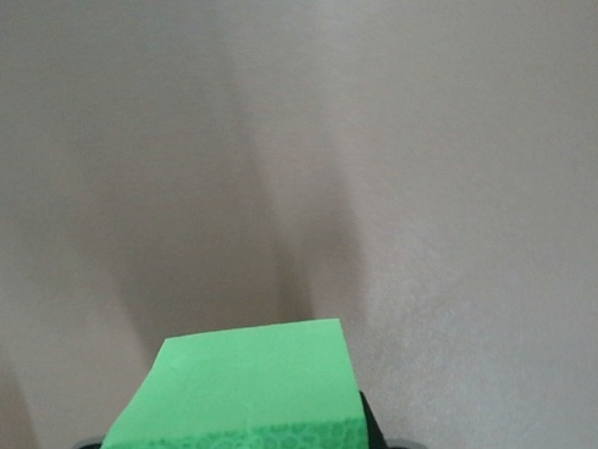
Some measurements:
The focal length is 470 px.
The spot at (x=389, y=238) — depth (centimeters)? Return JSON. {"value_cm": 18.7}
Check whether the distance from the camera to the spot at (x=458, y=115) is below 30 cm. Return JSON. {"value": true}
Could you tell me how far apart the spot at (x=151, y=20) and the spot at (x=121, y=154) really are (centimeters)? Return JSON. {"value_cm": 5.1}
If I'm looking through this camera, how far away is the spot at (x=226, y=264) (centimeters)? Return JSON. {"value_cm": 18.9}
